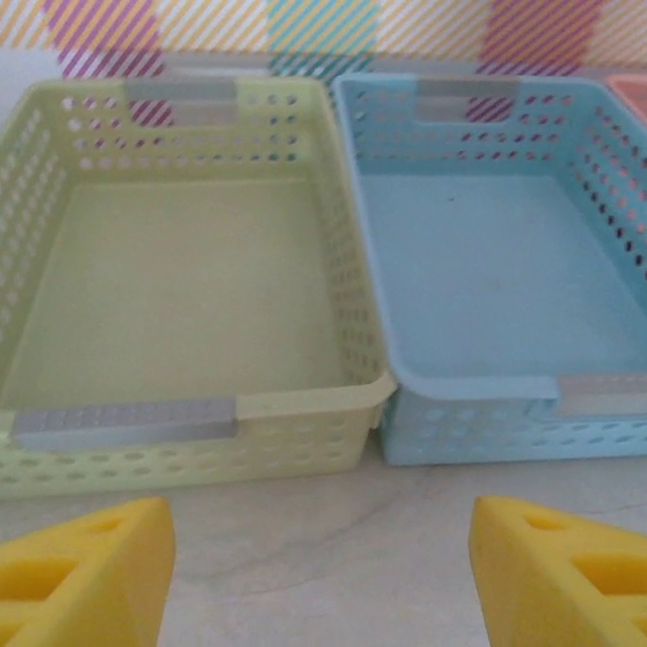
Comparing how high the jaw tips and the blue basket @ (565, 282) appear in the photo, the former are lower.
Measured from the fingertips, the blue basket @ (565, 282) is 32.9 centimetres away.
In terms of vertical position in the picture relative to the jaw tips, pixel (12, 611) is further down.
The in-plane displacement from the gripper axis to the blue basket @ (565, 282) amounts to 17.2 centimetres to the right and 6.1 centimetres down.
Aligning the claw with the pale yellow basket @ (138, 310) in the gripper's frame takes 11.4 centimetres to the left and 6.6 centimetres down.
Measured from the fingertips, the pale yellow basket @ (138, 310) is 27.2 centimetres away.
